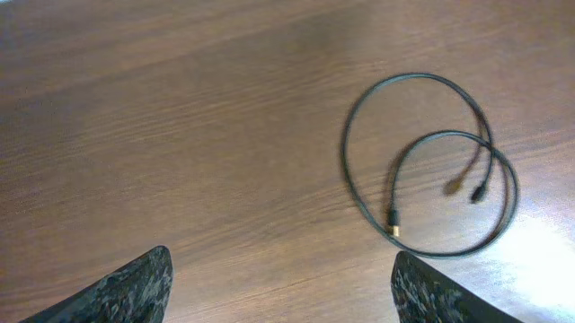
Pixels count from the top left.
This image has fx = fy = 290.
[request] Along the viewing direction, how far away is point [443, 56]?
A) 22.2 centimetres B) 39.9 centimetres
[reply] B
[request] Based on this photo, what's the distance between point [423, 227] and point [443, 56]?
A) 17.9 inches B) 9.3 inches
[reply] B
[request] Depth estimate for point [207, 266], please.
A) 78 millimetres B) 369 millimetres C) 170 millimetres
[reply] B
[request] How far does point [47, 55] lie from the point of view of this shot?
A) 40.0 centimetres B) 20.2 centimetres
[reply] A
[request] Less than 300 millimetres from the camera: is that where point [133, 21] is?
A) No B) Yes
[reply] A
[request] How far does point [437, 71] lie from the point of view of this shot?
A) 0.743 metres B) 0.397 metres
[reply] B
